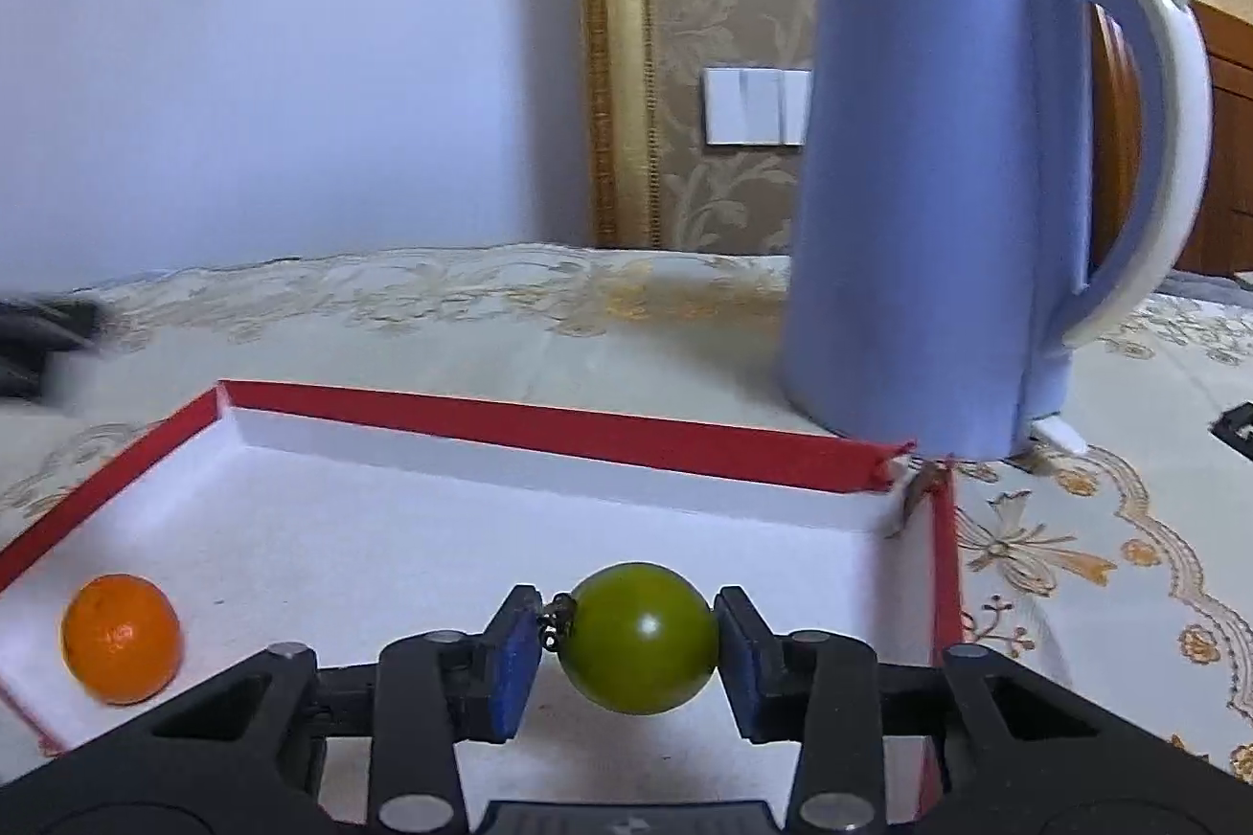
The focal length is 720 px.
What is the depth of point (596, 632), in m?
0.122
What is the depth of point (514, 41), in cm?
78.3
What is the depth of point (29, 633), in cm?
20.5
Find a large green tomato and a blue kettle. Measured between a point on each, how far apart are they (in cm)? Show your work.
Large green tomato: pixel (638, 646), depth: about 11.9 cm
Blue kettle: pixel (942, 304), depth: about 26.4 cm
Offset in the image plane: about 15.2 cm
Depth offset = 26.4 - 11.9 = 14.5 cm
Distance = sqrt(offset in the image plane^2 + depth offset^2) = sqrt(15.2^2 + 14.5^2) = 21.0 cm
